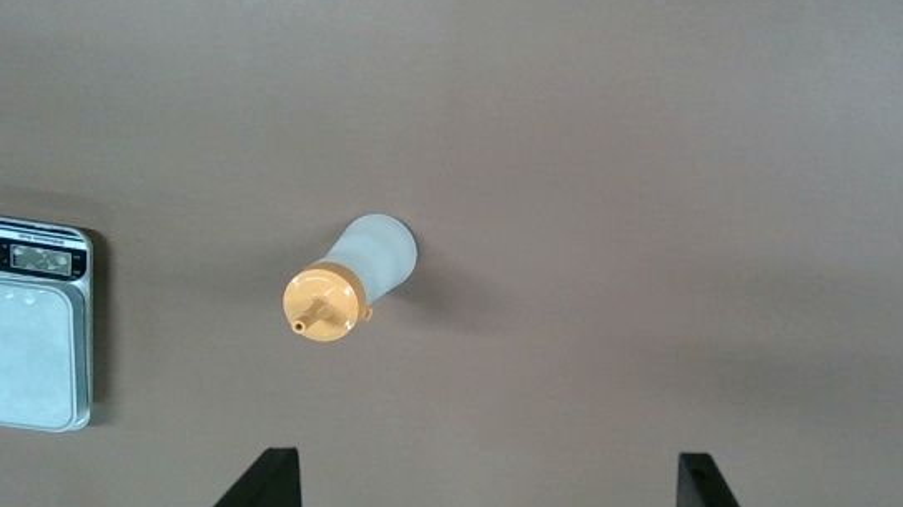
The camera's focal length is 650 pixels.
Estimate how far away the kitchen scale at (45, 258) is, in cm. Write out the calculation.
Actual size ≈ 19.6 cm
Edges: (45, 225), (45, 429)
Apparent size = 429 - 225 = 204 px
Depth = focal length * actual size / apparent size = 650 * 19.6 / 204 = 62.5 cm
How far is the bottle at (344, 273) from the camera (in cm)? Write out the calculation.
Actual size ≈ 4.7 cm
Edges: (327, 255), (372, 302)
Apparent size = sqrt((372 - 327)^2 + (302 - 255)^2) = 65 px
Depth = focal length * actual size / apparent size = 650 * 4.7 / 65 = 47.0 cm
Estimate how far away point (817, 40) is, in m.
0.549
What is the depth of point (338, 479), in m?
0.651
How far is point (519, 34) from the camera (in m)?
0.553
